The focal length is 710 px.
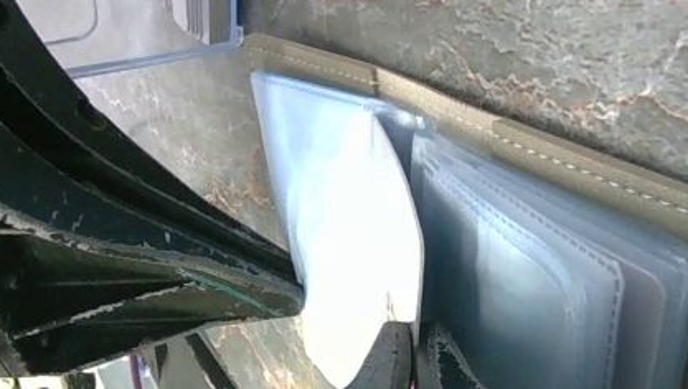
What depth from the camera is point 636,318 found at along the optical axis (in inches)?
4.26

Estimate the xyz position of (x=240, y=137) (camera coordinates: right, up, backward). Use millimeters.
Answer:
(-36, 20, -259)

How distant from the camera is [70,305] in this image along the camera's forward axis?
0.651ft

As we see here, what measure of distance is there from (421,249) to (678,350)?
6.0cm

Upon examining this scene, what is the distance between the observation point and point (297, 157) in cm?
20.0

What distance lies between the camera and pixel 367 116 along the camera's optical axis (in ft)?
0.541

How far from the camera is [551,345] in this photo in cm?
12.4

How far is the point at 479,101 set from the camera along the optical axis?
13.7 cm

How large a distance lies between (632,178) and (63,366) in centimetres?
17.0

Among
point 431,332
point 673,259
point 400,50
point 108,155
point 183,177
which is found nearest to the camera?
point 673,259

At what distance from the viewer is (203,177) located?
0.312 metres

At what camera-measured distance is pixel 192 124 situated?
30.5cm

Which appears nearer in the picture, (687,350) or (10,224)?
(687,350)

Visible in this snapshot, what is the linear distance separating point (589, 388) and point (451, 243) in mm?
42

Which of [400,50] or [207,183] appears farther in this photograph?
[207,183]

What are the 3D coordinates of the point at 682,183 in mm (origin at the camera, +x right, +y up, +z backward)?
(49, 2, -99)

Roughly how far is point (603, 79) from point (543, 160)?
1.9 cm

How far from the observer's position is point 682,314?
100mm

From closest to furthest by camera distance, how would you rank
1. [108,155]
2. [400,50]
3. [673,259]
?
[673,259]
[400,50]
[108,155]

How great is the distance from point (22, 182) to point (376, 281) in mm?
82

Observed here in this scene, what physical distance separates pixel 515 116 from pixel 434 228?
0.034m

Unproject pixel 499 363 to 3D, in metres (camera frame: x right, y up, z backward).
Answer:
(0.031, -0.034, -0.140)

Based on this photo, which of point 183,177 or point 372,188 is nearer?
point 372,188
